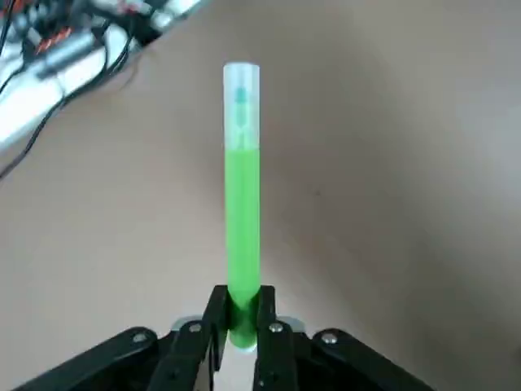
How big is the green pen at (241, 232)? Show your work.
Physical size ≈ 12.5 cm
Opposite edges: (241, 63), (242, 348)
Size in the image = √((242 − 241)² + (348 − 63)²) = 285 px
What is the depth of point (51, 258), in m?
0.42
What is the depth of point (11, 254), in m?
0.42
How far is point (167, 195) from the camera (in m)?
0.42
